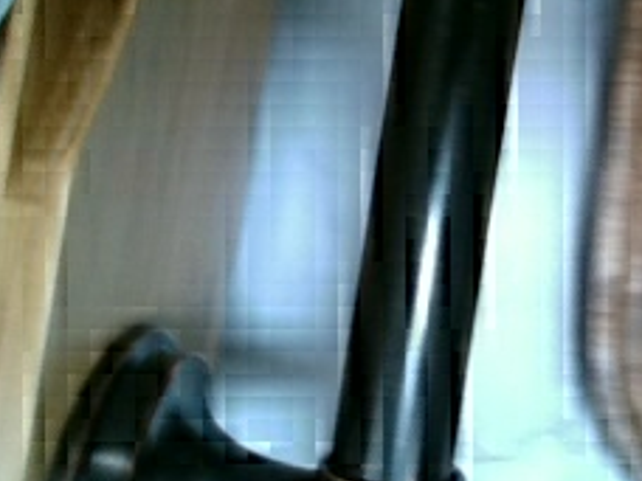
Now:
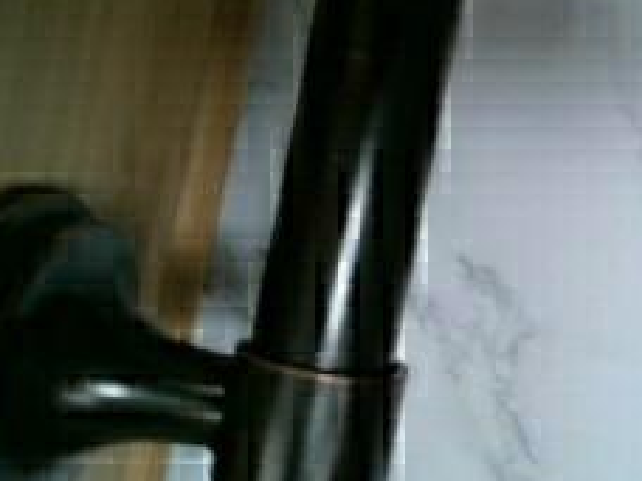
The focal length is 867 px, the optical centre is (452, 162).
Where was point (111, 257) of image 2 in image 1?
on the gripper
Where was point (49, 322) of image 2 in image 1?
on the gripper
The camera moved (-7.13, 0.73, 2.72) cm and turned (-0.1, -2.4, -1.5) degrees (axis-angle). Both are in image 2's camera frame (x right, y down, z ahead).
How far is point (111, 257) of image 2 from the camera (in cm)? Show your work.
Match in image 1: it moves with the camera, so can't triangulate
Depth ≈ 11.7 cm
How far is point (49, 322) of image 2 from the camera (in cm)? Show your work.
Match in image 1: it moves with the camera, so can't triangulate
Depth ≈ 10.4 cm
